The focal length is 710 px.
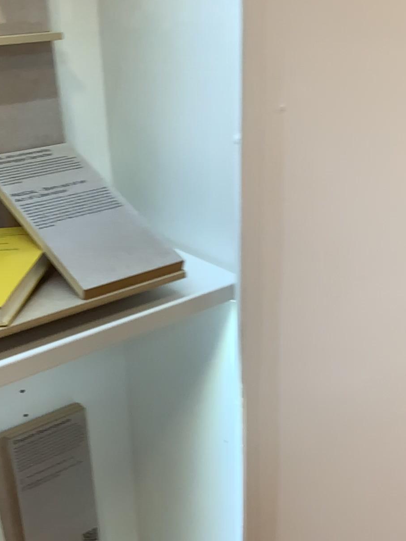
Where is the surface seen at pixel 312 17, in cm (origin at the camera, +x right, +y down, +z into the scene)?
(13, -31, 88)

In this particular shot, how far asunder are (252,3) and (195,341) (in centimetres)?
52

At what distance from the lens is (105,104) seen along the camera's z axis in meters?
1.14

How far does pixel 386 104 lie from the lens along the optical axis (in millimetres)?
1006

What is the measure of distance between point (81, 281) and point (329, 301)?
380 mm

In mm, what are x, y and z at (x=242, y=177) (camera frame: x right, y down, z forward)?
(48, -114, 887)

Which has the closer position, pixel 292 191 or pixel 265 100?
pixel 265 100

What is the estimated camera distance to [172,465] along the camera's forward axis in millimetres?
1303

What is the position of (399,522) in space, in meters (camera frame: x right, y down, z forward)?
(0.39, 0.50, 1.40)

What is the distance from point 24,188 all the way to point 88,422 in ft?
1.75

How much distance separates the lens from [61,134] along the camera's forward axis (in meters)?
1.13

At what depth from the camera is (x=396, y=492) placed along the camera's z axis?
1.36 metres

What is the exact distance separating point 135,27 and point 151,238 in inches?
13.2

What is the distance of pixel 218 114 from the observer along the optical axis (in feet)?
3.12

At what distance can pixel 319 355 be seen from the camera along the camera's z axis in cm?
107

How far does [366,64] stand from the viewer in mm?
984

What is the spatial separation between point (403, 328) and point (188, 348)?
1.13 ft

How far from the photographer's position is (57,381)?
124 cm

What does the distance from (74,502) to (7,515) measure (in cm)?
14
